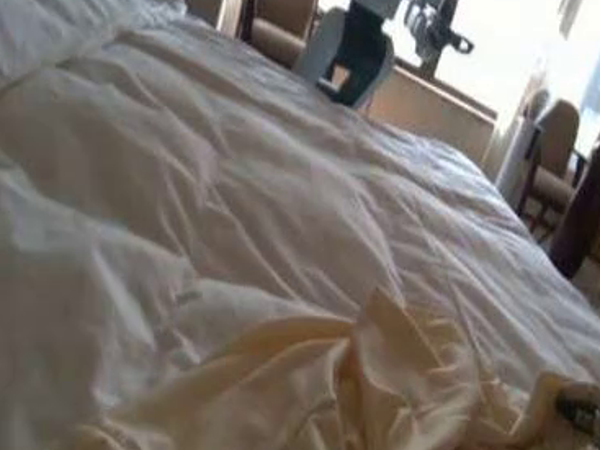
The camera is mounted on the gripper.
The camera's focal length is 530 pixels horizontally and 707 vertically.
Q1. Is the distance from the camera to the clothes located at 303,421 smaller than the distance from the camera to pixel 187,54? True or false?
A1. True

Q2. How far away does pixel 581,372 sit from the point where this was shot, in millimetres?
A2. 743 millimetres

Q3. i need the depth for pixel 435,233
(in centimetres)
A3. 95.8 centimetres

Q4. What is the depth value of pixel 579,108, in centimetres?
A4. 464.8 centimetres

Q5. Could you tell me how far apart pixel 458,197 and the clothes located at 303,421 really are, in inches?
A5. 39.6 inches

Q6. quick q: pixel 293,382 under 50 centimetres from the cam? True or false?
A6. True

